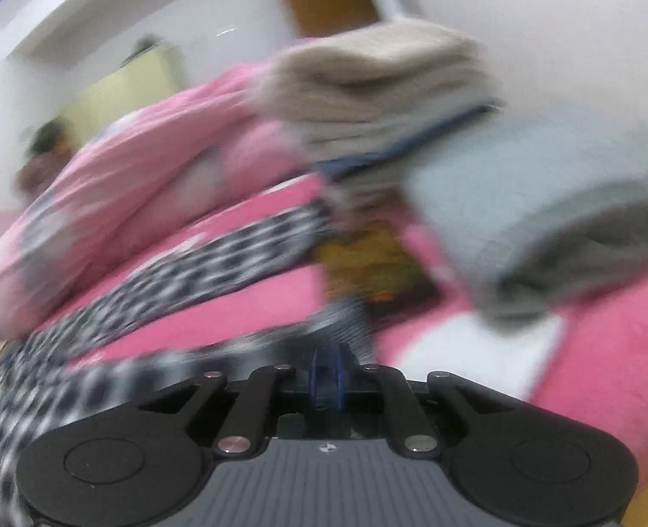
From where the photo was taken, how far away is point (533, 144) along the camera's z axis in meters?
0.182

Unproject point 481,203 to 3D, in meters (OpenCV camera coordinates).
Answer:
(0.088, -0.035, 0.164)

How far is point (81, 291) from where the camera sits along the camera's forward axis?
2.275 ft

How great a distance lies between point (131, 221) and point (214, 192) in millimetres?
229

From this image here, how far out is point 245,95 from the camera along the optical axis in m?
0.690

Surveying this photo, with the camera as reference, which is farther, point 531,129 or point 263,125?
point 263,125

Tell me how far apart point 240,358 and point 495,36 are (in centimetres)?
163.6

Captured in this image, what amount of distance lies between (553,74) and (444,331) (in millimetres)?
1390

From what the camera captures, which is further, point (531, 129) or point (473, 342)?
point (531, 129)

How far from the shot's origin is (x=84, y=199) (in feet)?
1.892

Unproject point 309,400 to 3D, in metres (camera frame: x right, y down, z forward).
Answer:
(-0.005, 0.042, 0.092)

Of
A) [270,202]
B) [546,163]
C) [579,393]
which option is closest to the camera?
[579,393]

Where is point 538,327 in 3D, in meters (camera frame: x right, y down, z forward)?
(0.098, 0.028, 0.120)

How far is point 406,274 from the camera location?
0.681 feet

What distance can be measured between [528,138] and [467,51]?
5.95 inches

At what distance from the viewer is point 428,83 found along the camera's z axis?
10.47 inches

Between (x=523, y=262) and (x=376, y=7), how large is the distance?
2.760 m

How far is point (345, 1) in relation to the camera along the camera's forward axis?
6.074ft

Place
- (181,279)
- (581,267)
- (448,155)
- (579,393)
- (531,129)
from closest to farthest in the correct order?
(579,393), (581,267), (531,129), (448,155), (181,279)

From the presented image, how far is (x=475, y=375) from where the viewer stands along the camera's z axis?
117mm

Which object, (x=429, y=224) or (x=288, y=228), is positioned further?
(x=288, y=228)

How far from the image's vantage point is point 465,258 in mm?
144

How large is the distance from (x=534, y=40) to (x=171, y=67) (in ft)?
7.298
